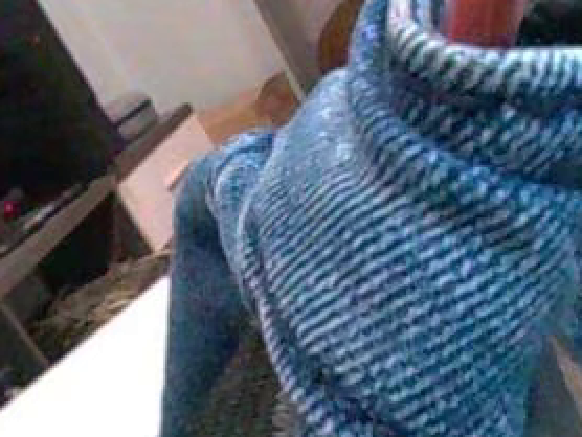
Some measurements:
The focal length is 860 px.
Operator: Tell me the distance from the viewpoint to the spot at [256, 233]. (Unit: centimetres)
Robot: Roughly 6.6 cm from the viewpoint.
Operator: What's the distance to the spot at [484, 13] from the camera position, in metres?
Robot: Approximately 0.060 m.
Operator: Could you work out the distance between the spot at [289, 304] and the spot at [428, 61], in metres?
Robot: 0.019 m or so.
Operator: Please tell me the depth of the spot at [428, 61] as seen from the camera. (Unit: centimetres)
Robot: About 5.6 cm from the camera.
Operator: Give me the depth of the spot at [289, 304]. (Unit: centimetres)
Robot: Looks like 6.1 cm.
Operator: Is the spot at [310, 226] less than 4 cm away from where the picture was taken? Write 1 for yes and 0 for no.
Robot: 0
